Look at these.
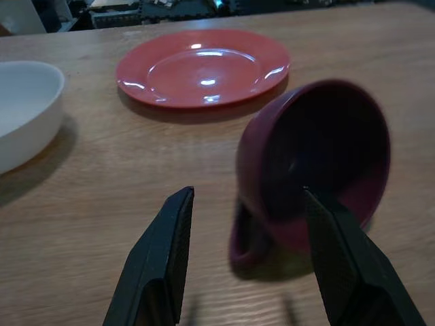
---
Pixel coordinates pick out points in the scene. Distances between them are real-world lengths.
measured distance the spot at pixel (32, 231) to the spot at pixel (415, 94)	36.8 cm.
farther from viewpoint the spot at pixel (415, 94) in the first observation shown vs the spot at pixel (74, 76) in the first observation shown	The spot at pixel (74, 76) in the first observation shown.
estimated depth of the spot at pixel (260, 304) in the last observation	14.9 cm.
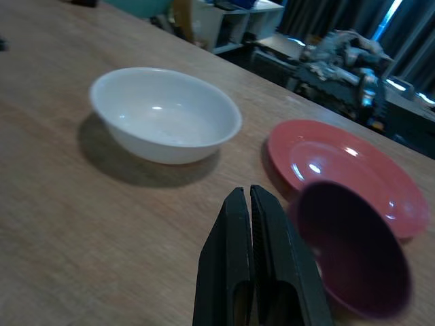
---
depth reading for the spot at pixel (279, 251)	7.1 cm.
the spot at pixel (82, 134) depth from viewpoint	28.6 cm.
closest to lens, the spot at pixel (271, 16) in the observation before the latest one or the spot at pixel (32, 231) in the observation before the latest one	The spot at pixel (32, 231) in the observation before the latest one.
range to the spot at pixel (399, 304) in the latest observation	16.0 cm.
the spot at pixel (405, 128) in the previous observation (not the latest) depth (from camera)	24.7 cm.
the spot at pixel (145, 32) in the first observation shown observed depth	46.2 cm.
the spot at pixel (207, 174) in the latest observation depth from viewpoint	29.0 cm.
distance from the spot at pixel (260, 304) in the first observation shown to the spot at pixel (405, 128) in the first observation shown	20.6 cm.
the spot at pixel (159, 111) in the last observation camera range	33.6 cm.
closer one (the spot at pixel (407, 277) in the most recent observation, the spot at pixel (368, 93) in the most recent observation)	The spot at pixel (407, 277) in the most recent observation.
